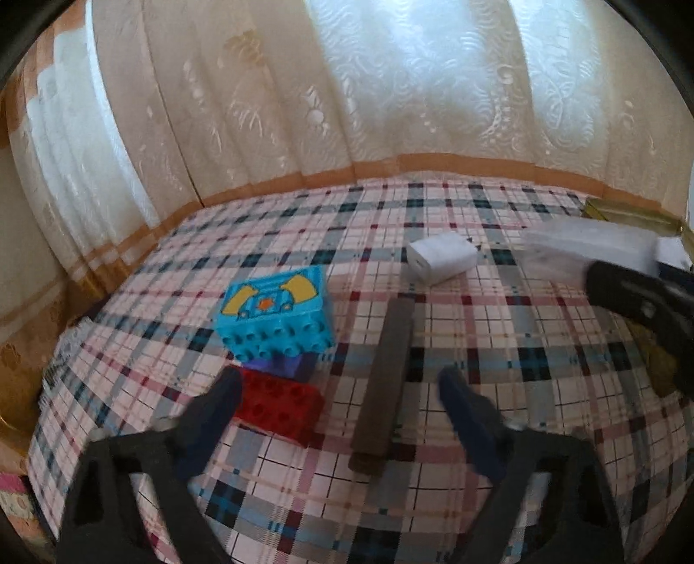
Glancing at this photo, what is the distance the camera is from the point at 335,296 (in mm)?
208

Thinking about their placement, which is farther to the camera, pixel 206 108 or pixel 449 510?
pixel 206 108

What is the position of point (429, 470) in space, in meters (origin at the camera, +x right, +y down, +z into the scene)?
(0.044, 0.085, 0.105)

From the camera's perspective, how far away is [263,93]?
29.5cm

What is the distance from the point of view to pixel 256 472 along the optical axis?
0.389 feet

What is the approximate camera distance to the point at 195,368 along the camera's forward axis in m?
0.181

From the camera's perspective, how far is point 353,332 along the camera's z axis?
7.06 inches

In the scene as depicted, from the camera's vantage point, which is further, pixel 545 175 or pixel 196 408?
pixel 545 175

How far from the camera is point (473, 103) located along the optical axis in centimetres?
25.0

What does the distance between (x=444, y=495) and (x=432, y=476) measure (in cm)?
1.3

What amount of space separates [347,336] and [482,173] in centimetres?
32.4

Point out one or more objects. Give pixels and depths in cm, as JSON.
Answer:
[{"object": "dark brown bar", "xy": [384, 382], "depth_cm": 12.3}, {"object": "blue printed brick", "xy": [276, 315], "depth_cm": 13.3}, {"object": "purple brick", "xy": [284, 365], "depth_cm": 14.8}, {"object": "red brick", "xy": [278, 406], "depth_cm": 12.7}, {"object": "white charger cube", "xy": [440, 256], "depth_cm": 18.6}]

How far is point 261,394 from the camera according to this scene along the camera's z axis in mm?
133

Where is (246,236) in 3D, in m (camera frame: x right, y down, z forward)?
(-0.122, -0.079, 0.326)

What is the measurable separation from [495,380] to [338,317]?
116 mm

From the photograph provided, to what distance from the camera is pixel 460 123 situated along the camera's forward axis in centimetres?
28.2

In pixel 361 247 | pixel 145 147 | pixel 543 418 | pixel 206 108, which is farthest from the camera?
pixel 145 147

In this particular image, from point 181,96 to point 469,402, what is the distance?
0.528 metres
